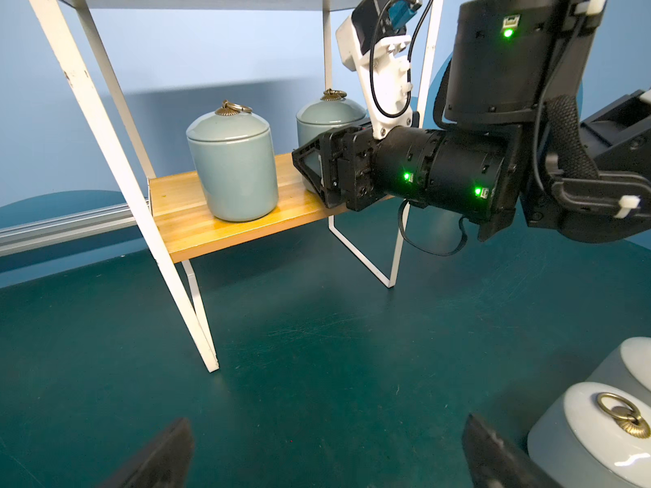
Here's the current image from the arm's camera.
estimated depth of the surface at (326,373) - 0.307m
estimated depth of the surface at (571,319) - 0.363m
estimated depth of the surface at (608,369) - 0.250m
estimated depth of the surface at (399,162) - 0.221m
